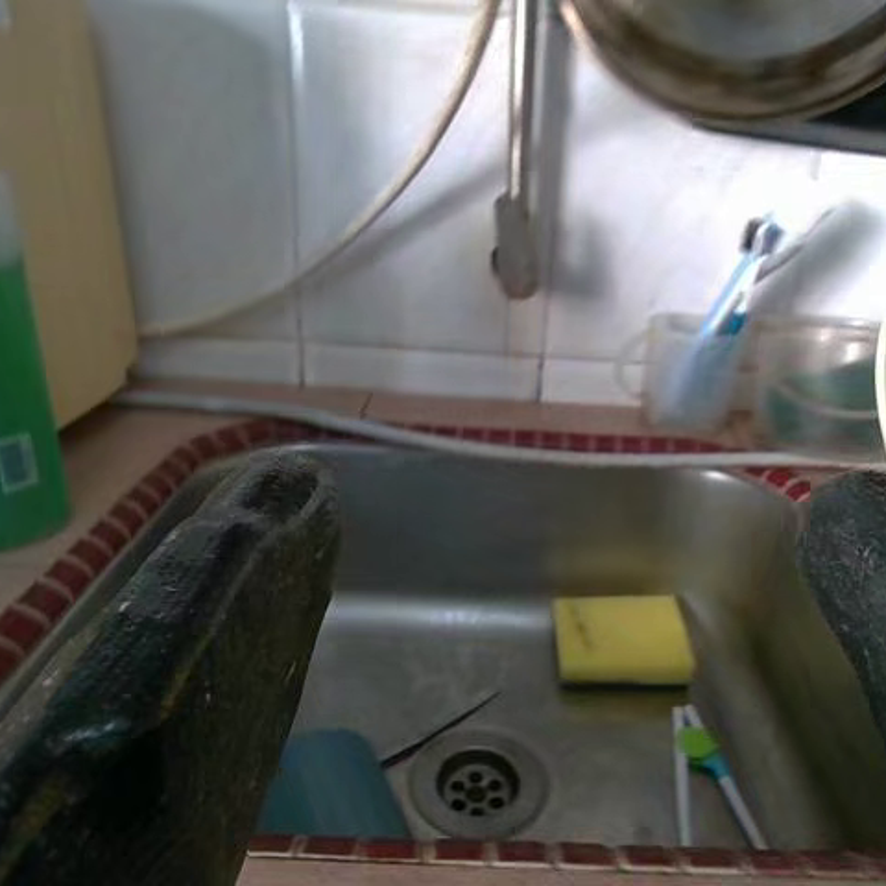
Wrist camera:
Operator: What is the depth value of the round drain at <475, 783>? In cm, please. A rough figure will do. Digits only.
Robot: 45
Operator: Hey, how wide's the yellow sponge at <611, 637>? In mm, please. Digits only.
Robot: 65
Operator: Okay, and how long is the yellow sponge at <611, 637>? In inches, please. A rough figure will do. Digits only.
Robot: 4
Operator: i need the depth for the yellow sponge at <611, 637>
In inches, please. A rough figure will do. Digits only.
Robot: 21
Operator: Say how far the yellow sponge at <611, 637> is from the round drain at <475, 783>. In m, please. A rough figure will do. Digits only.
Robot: 0.14
